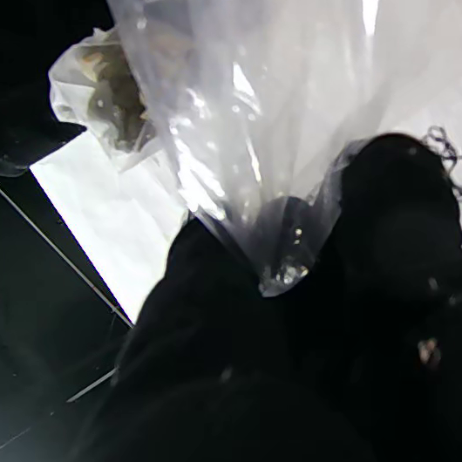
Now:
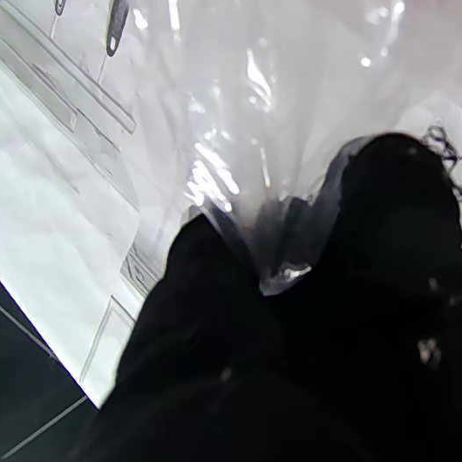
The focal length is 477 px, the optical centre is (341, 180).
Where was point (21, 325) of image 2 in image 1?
[87, 280]
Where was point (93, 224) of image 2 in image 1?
[172, 196]
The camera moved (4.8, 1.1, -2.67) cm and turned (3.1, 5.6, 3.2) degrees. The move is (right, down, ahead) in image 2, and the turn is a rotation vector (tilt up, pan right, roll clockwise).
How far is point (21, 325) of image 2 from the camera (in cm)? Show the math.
In image 1: (87, 280)
Lens distortion: small
Without the rotation = (87, 280) rotated by (-3.1, -5.6, -3.2) degrees = (27, 331)
Disparity in x = 27 - 21 = 6 px, too small to triangulate
Estimated depth ≈ 206.3 cm
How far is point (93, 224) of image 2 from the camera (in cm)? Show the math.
In image 1: (172, 196)
Lens distortion: small
Without the rotation = (172, 196) rotated by (-3.1, -5.6, -3.2) degrees = (119, 234)
Disparity in x = 119 - 93 = 26 px
Pixels from centre = 119 - 341 = -222 px
Depth = (focal length × move right - pixels from centre × move ahead) / disparity = (477 × 4.8 - (-222) × (-2.67)) / 26 = (2289.6 - 592.74) / 26 = 1696.86 / 26 = 65.3 cm
